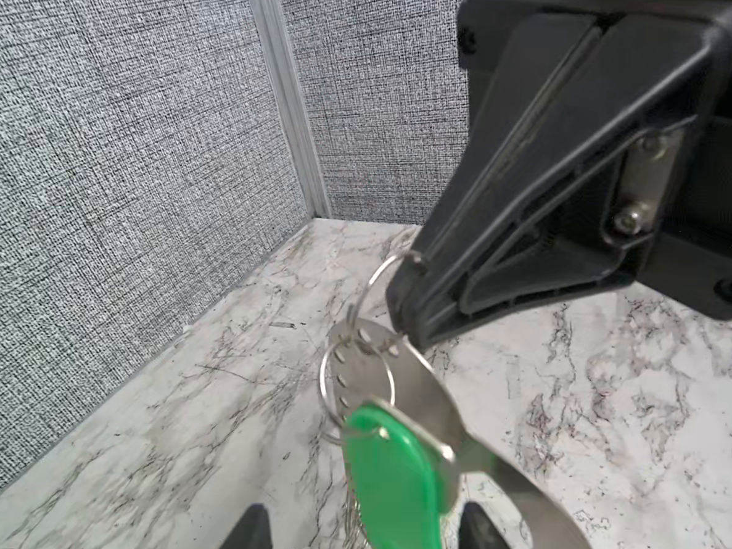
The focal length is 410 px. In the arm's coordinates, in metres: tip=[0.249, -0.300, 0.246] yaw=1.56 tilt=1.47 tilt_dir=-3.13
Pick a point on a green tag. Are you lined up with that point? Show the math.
Green tag: at (398, 484)
Spot straight below the gripper: (356, 529)
Gap right in the picture ~ 0.011 m
Gap up in the picture ~ 0.001 m
Picture right, in the arm's axes = (cos(yaw), sin(yaw)) = (cos(1.56), sin(1.56)) = (0.011, 1.000)
Picture up, in the arm's axes = (-sin(yaw), cos(yaw)) = (-1.000, 0.011)
Move = gap right * picture right + gap up * picture up = 0.011 * (0.011, 1.000) + 0.001 * (-1.000, 0.011) = (-0.001, 0.011) m
New position = tip + move = (0.249, -0.300) + (-0.001, 0.011) = (0.248, -0.289) m
Distance to move = sqrt((-0.001)**2 + 0.011**2) = 0.011 m
Lined up (within 0.02 m)? 0.011 < 0.02, so yes
